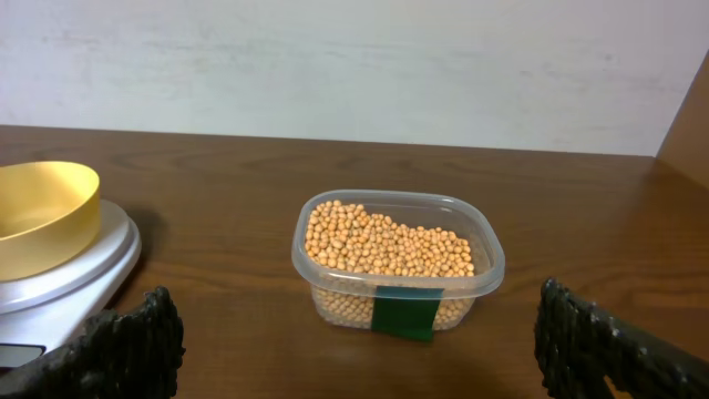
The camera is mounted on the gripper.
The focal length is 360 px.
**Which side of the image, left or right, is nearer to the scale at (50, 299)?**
left

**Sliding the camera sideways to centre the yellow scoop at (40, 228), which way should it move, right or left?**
left

